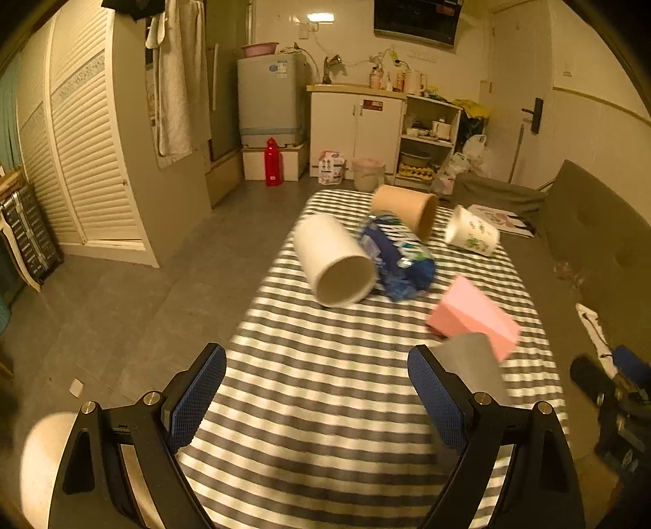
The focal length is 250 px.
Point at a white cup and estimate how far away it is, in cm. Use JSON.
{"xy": [333, 261], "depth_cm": 23.5}
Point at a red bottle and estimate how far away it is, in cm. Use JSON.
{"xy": [272, 163], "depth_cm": 175.5}
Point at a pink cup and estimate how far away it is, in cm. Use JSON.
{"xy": [474, 315], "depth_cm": 20.2}
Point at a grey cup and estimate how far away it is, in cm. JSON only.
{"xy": [474, 366], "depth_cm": 14.8}
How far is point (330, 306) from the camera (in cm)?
27.6
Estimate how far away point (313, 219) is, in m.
0.294
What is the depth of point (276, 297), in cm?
28.6
